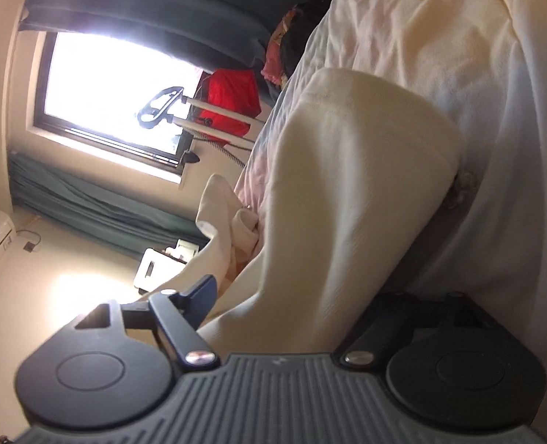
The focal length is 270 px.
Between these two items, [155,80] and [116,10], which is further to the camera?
[155,80]

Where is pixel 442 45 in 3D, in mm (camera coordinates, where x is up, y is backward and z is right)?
(123, -134, 118)

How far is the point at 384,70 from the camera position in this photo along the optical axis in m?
0.20

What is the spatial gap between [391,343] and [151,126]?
1.05 m

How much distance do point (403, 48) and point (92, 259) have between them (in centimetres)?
226.1

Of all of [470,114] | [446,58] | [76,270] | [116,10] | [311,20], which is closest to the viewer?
[470,114]

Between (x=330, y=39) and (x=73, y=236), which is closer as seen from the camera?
(x=330, y=39)

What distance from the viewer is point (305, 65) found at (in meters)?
0.41

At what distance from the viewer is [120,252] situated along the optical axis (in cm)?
195.4

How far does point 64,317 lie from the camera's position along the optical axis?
133.4 centimetres

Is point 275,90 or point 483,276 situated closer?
point 483,276

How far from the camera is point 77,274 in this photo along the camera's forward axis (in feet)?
5.35

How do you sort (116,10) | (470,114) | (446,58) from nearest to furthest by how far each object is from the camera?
(470,114) < (446,58) < (116,10)

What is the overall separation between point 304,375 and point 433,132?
3.65 inches

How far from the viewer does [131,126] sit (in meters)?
1.64

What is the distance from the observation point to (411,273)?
122mm

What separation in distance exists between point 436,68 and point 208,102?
3.860 feet

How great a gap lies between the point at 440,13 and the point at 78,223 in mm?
2335

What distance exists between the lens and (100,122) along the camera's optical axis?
1580 mm

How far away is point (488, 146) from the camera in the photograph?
95 mm

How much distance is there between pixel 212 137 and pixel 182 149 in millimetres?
682

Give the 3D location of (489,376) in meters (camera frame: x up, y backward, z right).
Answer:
(-0.035, -0.039, 0.048)

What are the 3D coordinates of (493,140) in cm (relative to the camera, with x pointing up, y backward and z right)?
(3.7, -9.2, 10.2)
